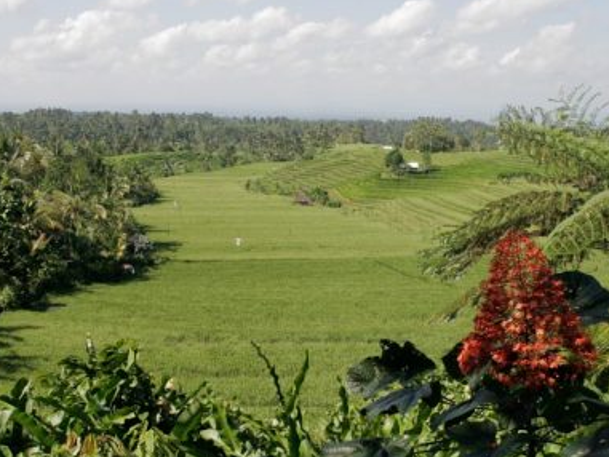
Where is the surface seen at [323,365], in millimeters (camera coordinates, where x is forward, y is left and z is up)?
(25163, -663, -4711)

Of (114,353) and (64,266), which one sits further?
(64,266)

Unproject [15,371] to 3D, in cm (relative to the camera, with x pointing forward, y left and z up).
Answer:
(2356, 927, -459)

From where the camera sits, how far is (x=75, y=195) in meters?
49.2

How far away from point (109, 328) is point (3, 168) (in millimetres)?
16794

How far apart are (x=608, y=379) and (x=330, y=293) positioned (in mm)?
33822

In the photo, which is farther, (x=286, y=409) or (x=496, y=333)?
(x=286, y=409)

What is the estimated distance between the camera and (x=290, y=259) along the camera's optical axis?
160 ft

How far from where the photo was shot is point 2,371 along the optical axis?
2341 centimetres

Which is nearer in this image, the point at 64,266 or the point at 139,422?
the point at 139,422

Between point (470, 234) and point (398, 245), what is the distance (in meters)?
49.3

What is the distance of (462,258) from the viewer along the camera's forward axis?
4.74 meters

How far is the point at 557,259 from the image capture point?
160 inches

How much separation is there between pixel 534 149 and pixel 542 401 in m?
3.17

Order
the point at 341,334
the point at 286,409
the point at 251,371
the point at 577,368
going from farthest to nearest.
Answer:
1. the point at 341,334
2. the point at 251,371
3. the point at 286,409
4. the point at 577,368

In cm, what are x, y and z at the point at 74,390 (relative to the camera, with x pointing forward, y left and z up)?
(439, 138, -97)

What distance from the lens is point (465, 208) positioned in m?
61.5

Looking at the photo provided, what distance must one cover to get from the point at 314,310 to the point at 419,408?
30570mm

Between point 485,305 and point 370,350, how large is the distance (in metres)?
25.8

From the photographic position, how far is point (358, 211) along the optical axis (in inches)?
2838

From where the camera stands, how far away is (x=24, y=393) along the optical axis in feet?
13.9

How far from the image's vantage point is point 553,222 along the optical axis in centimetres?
462

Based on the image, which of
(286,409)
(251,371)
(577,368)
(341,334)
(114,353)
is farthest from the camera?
(341,334)
